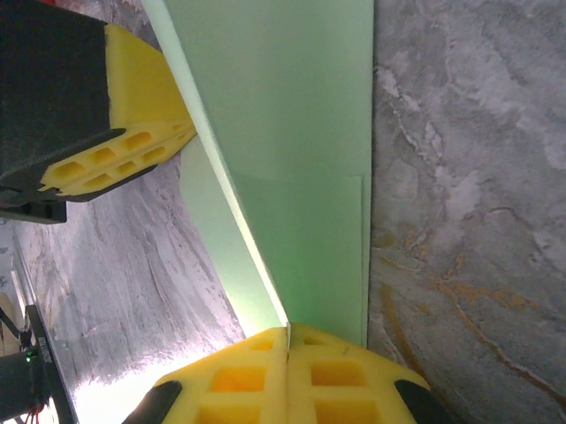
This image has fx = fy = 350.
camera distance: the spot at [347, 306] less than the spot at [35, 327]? yes
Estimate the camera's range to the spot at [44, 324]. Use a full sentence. The spot at [44, 324] sits 39.1cm from the camera.
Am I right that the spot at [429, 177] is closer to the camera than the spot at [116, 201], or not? yes
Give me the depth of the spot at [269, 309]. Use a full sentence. Relative to the camera, the spot at [269, 309] sits at a depth of 10.7cm.
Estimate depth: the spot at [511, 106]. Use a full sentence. The estimated depth of the spot at [511, 106] from the camera is 6.3cm.
